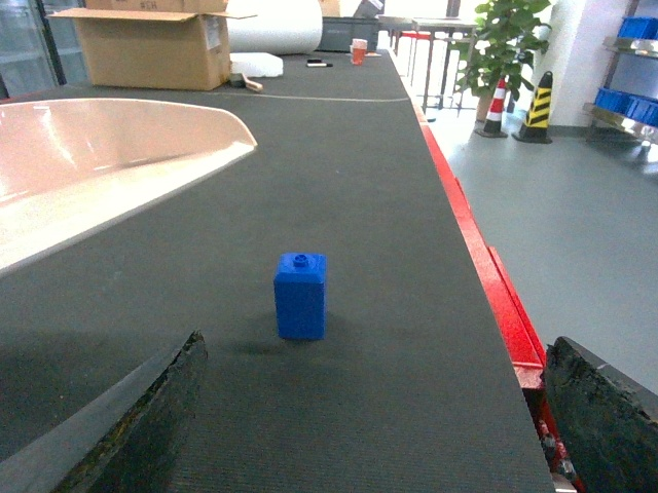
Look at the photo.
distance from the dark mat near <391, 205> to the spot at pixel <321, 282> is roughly 14 in
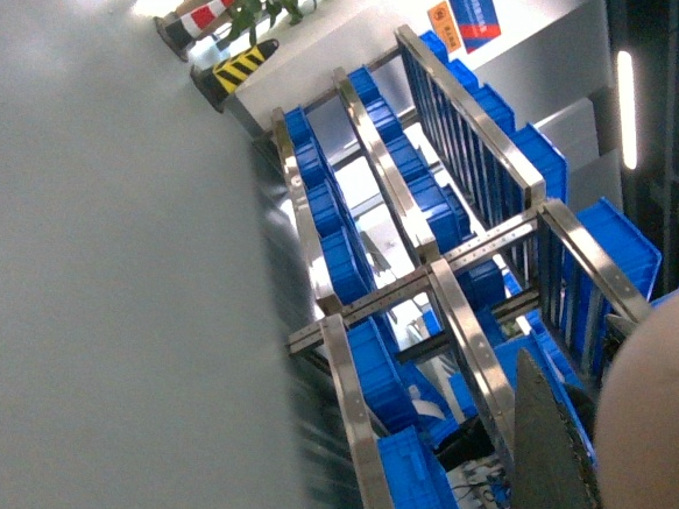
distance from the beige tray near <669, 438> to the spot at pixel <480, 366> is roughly 65 in
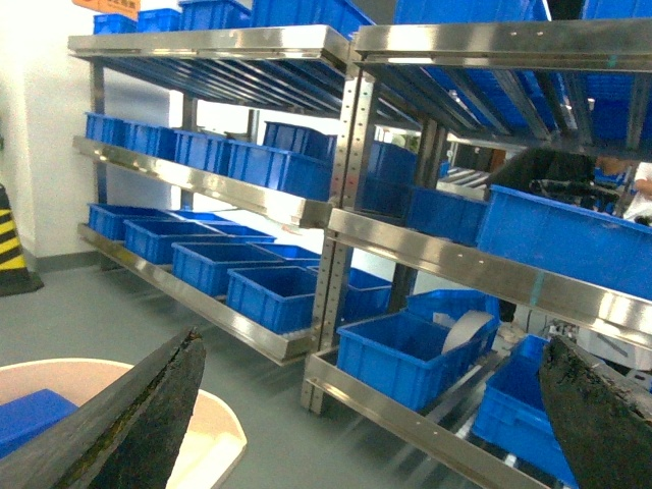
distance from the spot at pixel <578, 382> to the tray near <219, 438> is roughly 11 in
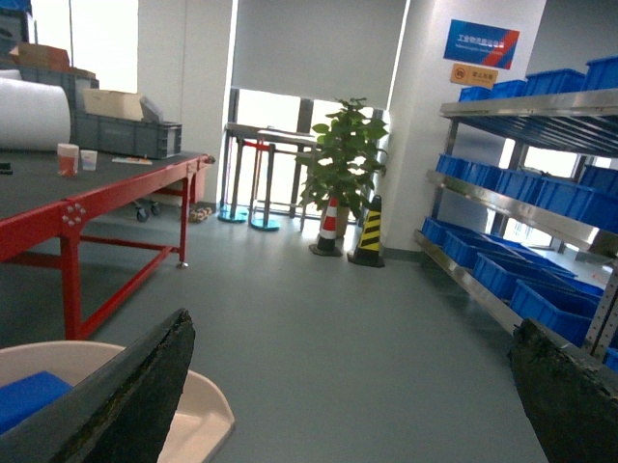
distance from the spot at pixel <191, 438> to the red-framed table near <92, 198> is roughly 57 in
